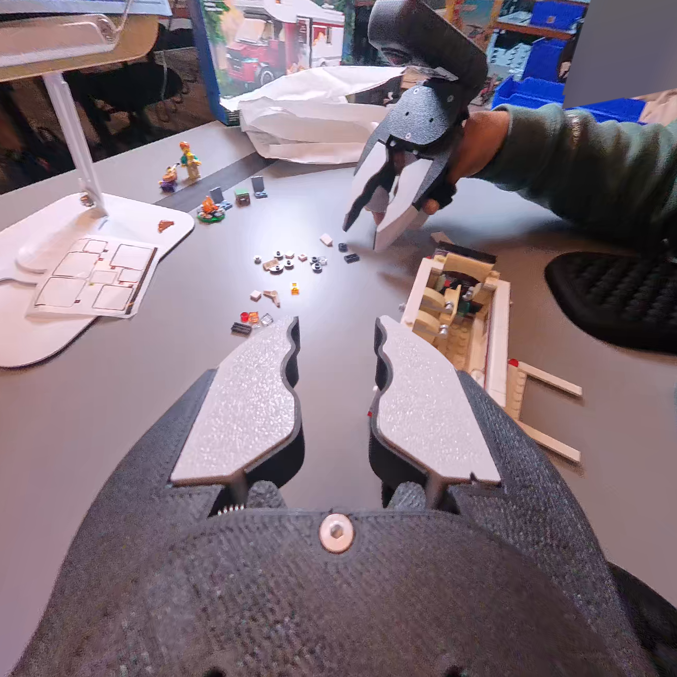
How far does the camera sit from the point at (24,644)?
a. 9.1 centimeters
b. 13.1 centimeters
b
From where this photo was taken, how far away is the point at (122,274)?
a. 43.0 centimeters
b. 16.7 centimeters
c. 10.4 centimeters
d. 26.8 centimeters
d
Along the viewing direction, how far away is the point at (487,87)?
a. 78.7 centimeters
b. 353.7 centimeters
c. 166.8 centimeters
a
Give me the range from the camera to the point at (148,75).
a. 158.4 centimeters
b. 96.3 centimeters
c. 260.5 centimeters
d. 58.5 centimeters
a
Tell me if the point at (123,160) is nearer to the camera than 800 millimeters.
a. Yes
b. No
a
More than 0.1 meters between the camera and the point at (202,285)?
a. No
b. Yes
b
